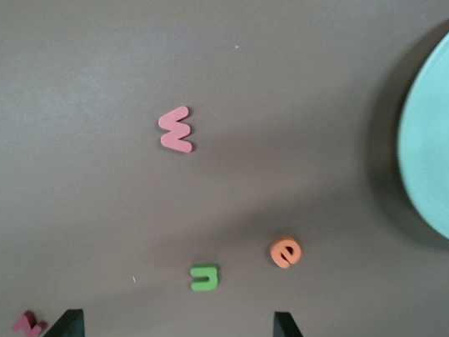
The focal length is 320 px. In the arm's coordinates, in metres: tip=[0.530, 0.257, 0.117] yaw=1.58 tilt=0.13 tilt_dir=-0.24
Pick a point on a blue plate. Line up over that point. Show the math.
Blue plate: pixel (432, 128)
Where the gripper would land: (193, 234)
Gap right in the image ~ 0.192 m
Gap up in the image ~ 0.089 m
Image right, in the arm's axes = (cos(yaw), sin(yaw)) = (cos(1.58), sin(1.58)) = (-0.009, 1.000)
Image up, in the arm's axes = (-sin(yaw), cos(yaw)) = (-1.000, -0.009)
Move = gap right * image right + gap up * image up = 0.192 * (-0.009, 1.000) + 0.089 * (-1.000, -0.009) = (-0.091, 0.191) m
Target = tip + move = (0.530, 0.257) + (-0.091, 0.191) = (0.439, 0.448) m
Distance to move = sqrt((-0.091)**2 + 0.191**2) = 0.212 m
Lined up to begin with (within 0.02 m)? 0.212 >= 0.02, so no
